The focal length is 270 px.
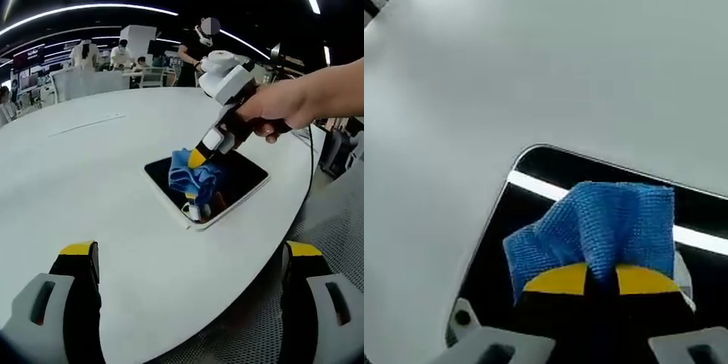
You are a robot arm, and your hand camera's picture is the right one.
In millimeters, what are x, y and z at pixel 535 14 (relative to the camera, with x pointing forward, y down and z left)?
(236, -170, 16)

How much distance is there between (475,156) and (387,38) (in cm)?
37.9

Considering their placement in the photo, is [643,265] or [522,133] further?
[522,133]

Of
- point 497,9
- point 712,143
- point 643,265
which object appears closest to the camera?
point 643,265

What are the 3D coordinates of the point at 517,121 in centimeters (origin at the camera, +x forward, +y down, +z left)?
(19.4, -4.4, 2.2)

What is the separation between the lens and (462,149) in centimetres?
20.5

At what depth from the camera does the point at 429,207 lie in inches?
7.84

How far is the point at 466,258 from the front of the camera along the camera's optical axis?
0.17 m

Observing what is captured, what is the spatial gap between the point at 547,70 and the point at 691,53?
0.12 metres

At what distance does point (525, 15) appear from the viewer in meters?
0.24

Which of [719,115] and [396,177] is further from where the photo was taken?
[396,177]

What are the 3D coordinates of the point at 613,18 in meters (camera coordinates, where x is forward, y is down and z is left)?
(0.198, -0.143, -0.057)

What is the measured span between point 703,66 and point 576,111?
0.325ft

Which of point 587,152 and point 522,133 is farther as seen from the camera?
point 522,133

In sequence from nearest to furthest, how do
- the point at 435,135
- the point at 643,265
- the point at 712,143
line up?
the point at 643,265 < the point at 712,143 < the point at 435,135

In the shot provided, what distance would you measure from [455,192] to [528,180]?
6.3 centimetres

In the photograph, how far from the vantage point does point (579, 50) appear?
0.20 m

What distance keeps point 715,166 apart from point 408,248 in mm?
229

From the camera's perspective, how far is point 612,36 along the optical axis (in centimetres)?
19.1

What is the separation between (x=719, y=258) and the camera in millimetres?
115

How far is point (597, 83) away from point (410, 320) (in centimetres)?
23.7

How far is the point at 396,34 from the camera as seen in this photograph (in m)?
0.36

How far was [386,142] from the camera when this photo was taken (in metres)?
0.25
